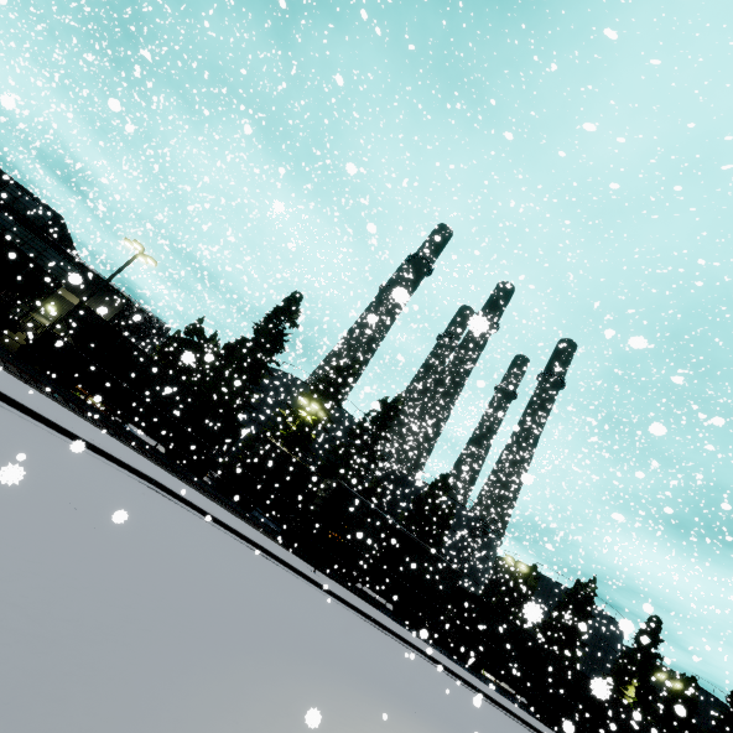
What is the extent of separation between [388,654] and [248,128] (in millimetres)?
15099

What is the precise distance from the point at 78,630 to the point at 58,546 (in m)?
1.70

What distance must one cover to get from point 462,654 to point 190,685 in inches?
1142

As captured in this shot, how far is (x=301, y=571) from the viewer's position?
16.7m

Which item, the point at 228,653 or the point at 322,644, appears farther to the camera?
the point at 322,644

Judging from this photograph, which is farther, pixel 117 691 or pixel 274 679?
pixel 274 679

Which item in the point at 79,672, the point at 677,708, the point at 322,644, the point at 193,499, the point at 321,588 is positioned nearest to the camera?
the point at 79,672

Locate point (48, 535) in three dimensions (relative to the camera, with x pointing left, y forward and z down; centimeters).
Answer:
(374, 464, 200)

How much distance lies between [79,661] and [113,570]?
2229mm

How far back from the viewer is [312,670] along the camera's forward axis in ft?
21.0

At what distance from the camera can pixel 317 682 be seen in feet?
19.7

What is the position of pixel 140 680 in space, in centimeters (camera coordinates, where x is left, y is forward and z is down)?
(185, 322, 257)

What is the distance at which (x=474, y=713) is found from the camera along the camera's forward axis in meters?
12.9

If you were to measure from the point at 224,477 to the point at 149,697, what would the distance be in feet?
82.7

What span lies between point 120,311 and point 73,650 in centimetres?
3248

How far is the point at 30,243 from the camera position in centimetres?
2896

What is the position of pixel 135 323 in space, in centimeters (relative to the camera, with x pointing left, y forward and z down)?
(2000, 3424, -365)

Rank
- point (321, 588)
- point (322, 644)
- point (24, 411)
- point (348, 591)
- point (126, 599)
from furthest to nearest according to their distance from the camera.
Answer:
point (348, 591) → point (321, 588) → point (24, 411) → point (322, 644) → point (126, 599)

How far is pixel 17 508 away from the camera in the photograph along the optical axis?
15.7 feet

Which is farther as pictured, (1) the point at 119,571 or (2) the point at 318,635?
(2) the point at 318,635

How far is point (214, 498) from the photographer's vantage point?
73.7 ft

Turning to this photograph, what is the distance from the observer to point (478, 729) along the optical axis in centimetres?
1086

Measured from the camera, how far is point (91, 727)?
2440mm
